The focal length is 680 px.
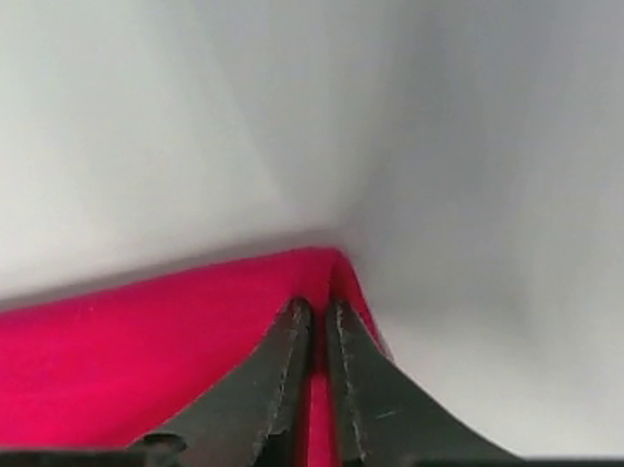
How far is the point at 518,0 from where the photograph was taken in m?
0.139

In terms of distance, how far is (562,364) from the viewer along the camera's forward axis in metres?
0.165

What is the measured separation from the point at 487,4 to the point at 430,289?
2.67 inches

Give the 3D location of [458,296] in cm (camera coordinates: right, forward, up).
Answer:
(3.6, 16.8, -1.5)

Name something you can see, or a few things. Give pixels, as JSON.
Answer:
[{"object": "crimson t-shirt", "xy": [18, 371]}]

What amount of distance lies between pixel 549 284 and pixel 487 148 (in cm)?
3.6

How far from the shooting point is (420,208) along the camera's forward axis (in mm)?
163

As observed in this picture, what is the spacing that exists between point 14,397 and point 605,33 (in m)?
0.199

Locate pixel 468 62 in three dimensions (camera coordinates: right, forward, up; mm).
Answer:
(33, 146, 37)

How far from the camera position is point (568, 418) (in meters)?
0.171

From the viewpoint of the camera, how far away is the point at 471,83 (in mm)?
148

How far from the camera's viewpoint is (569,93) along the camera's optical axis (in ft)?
0.465

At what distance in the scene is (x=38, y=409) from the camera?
0.214m

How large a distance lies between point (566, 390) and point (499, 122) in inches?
2.80

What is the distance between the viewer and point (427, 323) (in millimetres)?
174
